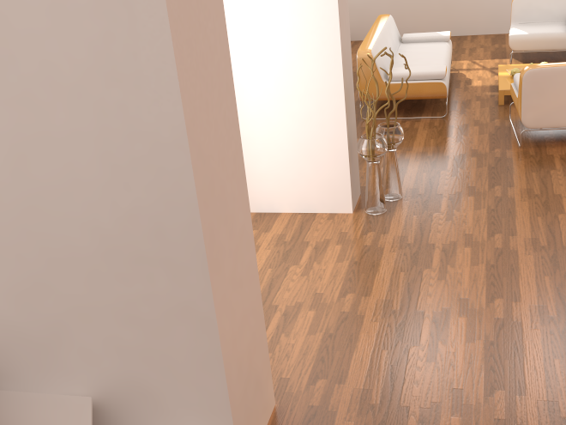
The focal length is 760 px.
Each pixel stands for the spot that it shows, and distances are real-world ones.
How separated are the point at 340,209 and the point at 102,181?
9.49ft

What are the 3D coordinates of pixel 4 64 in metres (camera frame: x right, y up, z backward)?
(-0.89, 0.47, -2.46)

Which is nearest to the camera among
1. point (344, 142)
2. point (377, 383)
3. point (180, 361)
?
point (180, 361)

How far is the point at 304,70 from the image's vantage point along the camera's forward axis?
16.2ft

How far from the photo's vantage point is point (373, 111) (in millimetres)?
4930

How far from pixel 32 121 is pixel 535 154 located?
4414 millimetres

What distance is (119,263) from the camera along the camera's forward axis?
267 cm

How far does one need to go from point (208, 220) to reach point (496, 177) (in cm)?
352

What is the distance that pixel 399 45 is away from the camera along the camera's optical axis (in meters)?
8.40

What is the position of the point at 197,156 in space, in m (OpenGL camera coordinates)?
(-0.28, 0.18, -2.49)

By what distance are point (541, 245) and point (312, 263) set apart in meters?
1.38

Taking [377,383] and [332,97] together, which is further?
[332,97]

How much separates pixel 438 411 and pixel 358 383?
0.41 metres

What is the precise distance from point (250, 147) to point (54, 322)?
103 inches

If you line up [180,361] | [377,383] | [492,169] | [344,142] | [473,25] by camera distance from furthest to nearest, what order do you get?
[473,25], [492,169], [344,142], [377,383], [180,361]

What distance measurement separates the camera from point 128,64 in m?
2.35

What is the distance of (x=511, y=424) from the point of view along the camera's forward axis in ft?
10.2

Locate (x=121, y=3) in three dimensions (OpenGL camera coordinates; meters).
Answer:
(-0.48, 0.62, -2.28)

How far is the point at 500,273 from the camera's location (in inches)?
168

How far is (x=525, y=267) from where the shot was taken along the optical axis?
431 cm

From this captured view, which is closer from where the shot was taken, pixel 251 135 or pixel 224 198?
pixel 224 198

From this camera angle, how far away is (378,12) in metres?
10.5

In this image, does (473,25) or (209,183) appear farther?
(473,25)
